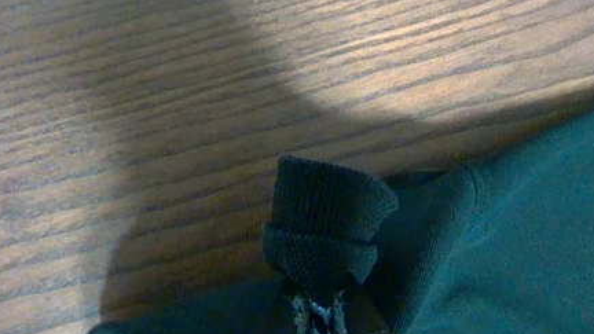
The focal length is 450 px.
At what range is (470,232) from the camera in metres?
0.222

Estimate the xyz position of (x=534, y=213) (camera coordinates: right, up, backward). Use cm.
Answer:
(12.7, -2.5, -23.3)

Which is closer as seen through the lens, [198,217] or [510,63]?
[198,217]

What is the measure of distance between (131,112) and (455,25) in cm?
17.1

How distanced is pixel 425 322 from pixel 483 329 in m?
0.033

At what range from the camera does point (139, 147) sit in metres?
0.207

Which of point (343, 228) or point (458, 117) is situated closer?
point (343, 228)

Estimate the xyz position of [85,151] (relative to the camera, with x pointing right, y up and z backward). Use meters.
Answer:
(-0.094, 0.007, -0.204)

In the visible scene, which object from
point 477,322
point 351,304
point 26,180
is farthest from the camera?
point 477,322

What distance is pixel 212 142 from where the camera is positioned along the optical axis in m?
0.212

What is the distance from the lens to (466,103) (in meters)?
0.232

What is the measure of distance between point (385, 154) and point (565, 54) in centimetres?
12.4

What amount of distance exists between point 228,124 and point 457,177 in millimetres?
114

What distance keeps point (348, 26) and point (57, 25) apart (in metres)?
0.136

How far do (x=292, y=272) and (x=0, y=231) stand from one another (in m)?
0.164

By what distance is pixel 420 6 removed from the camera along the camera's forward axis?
0.229 m

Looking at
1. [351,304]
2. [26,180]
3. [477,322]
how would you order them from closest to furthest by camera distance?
[351,304] → [26,180] → [477,322]

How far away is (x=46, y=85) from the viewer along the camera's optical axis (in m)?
0.202

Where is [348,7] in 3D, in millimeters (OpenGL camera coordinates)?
(27, 82, -223)

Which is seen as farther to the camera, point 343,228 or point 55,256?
point 55,256

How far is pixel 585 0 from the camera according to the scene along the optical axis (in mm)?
244

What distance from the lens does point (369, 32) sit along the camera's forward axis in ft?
0.736

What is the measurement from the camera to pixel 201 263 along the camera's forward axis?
0.210 metres
